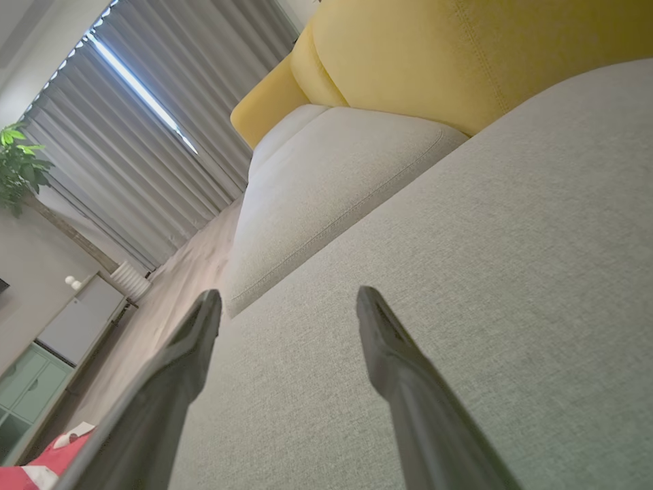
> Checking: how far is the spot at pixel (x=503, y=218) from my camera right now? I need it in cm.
Around 27.3 centimetres.
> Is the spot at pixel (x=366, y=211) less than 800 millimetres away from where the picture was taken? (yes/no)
yes
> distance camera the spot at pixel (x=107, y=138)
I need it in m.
Close to 3.308 metres.
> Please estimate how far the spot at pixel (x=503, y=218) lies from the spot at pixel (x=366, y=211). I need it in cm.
Just about 33.8 centimetres.
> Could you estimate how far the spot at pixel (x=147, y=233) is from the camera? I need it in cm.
The camera is 372.2 centimetres from the spot at pixel (x=147, y=233).
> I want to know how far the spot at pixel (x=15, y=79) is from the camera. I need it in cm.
Its depth is about 292.0 centimetres.
